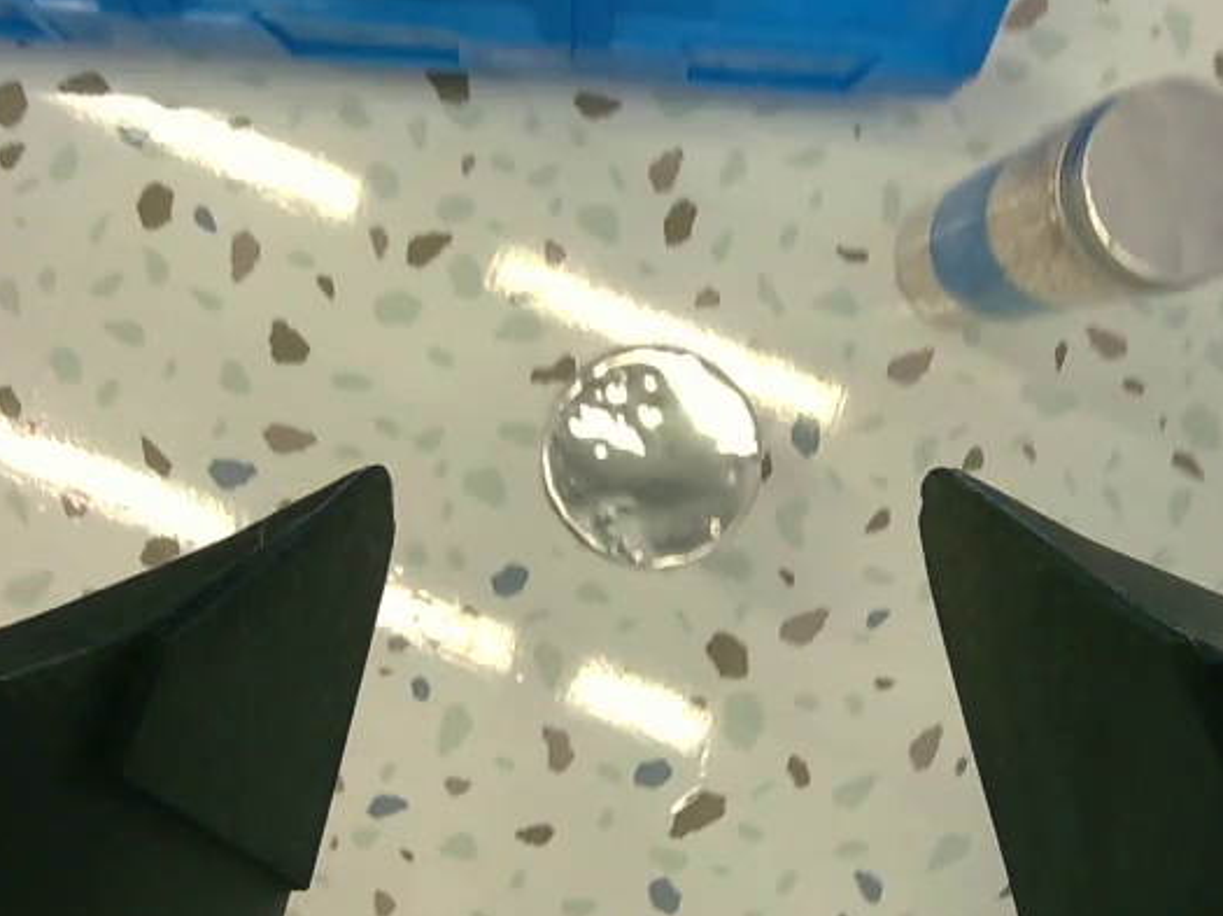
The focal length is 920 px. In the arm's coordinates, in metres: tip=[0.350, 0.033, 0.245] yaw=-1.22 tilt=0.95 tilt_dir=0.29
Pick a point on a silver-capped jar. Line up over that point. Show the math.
Silver-capped jar: pixel (651, 458)
Where the gripper would land: (631, 475)
Offset right in the image ~ 0.006 m
Offset up in the image ~ 0.004 m
Image right, in the arm's axes = (cos(yaw), sin(yaw)) = (cos(-1.22), sin(-1.22)) = (0.344, -0.939)
Image up, in the arm's axes = (-sin(yaw), cos(yaw)) = (0.939, 0.344)
Move = offset right * image right + offset up * image up = 0.006 * (0.344, -0.939) + 0.004 * (0.939, 0.344) = (0.006, -0.004) m
New position = tip + move = (0.350, 0.033) + (0.006, -0.004) = (0.356, 0.029) m
Distance to move = sqrt(0.006**2 + (-0.004)**2) = 0.007 m
Lined up to begin with (within 0.02 m)? 0.007 < 0.02, so yes
